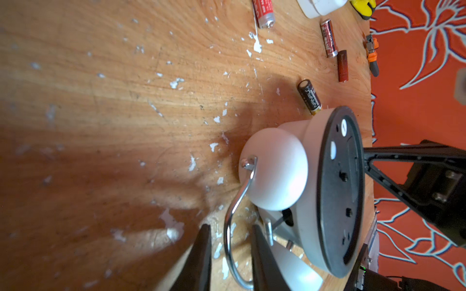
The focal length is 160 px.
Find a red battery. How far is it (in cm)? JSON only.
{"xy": [262, 11], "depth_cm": 13.1}
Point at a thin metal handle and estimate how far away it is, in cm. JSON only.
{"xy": [248, 163], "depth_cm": 9.8}
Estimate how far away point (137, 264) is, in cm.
7.8
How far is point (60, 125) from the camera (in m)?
0.061
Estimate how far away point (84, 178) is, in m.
0.065
